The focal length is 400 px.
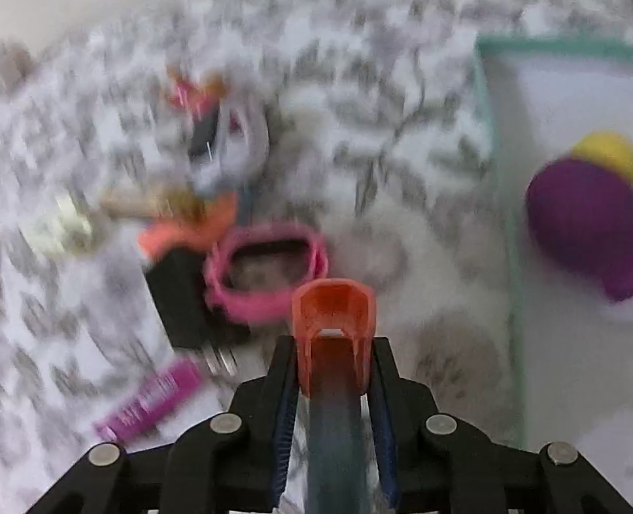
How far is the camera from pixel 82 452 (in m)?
0.203

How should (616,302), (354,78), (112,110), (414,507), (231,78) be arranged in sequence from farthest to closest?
(112,110) → (231,78) → (354,78) → (616,302) → (414,507)

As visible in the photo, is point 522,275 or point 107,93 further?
point 107,93

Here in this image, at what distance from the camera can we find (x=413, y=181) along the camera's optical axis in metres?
0.220

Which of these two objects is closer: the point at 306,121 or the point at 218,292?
the point at 218,292

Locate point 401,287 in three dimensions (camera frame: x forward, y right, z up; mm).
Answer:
(197, 42, -15)

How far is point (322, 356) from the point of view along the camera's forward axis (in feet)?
0.352

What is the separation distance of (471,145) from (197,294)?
0.568 ft

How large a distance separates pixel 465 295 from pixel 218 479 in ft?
0.495

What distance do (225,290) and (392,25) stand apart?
0.250 meters

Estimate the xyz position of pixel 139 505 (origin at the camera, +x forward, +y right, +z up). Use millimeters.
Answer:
(64, -36, -50)

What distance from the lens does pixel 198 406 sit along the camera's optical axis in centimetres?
19.9

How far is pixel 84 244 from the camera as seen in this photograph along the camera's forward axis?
0.266 m

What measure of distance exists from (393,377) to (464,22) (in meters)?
0.293

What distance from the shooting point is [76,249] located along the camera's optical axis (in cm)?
25.9

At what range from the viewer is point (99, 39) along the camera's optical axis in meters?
0.466

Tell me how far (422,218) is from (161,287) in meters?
0.140

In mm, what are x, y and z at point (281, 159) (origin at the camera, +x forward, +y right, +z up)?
(255, -23, 63)

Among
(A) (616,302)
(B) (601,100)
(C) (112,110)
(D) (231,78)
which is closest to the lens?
(A) (616,302)

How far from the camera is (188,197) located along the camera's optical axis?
210 millimetres

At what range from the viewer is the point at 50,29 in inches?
21.30

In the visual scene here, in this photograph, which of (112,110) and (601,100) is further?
(112,110)

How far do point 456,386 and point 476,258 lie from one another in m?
0.064
